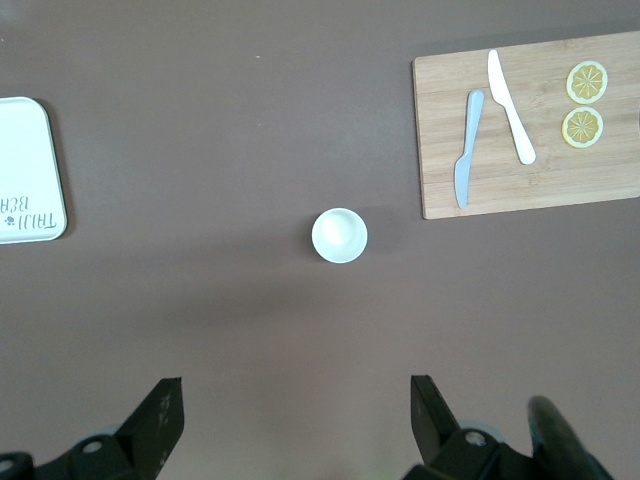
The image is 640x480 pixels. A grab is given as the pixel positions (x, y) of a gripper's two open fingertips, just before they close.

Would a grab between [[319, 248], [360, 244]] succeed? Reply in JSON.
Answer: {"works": false, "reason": "too_narrow"}

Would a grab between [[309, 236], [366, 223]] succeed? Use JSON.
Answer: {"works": true}

